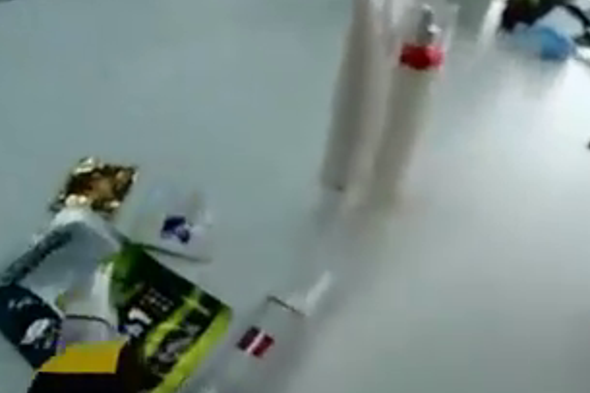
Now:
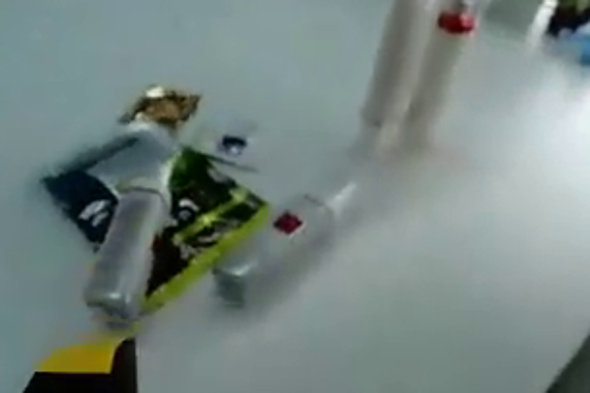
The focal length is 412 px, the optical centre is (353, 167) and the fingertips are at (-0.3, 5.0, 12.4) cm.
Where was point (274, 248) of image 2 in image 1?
[240, 372]
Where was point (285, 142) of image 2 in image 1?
[236, 216]
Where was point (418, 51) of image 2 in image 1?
[381, 98]
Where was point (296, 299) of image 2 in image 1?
out of view
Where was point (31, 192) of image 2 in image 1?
out of view
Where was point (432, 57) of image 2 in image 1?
[396, 101]
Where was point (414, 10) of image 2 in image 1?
[373, 49]
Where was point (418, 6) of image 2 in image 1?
[378, 44]
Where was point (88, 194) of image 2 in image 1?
[27, 312]
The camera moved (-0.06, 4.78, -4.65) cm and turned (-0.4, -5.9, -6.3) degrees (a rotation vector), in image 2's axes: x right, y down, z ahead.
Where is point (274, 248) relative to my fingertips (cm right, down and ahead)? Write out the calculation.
Match in image 1: (240, 372)
Lens distortion: too large to triangulate
Estimated depth ≈ 22.9 cm
Right of the camera ≈ -4.5 cm
Down from the camera ≈ 4.7 cm
Offset = (right, down, depth) - fingertips = (-4.5, 4.7, 22.9) - (-0.3, 5.0, 12.4) = (-4.2, -0.3, 10.5) cm
Would the fingertips close on that exact spot? no
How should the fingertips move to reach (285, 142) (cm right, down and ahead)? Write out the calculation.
Match in image 1: (236, 216)
Lens distortion: small
With the camera's turn undone = (236, 216) rotated by (0.4, 5.9, 6.3) degrees = (276, 201)
Disparity in y = 201 - 142 = 59 px
Pixels from centre = 201 - 167 = 34 px
Depth = (focal length * move down - pixels from centre * move ahead) / disparity = (412 * 4.78 - 34 * (-4.65)) / 59 = (1969.36 - (-158.1)) / 59 = 2127.46 / 59 = 36.1 cm
Right of the camera = (x - centre x) * depth / focal length = (285 - 353) * 36.1 / 412 = -6.0 cm
Down from the camera = (y - centre y) * depth / focal length = (142 - 167) * 36.1 / 412 = -2.2 cm
Offset = (right, down, depth) - fingertips = (-6.0, -2.2, 36.1) - (-0.3, 5.0, 12.4) = (-5.7, -7.2, 23.7) cm
Would the fingertips close on that exact spot? no
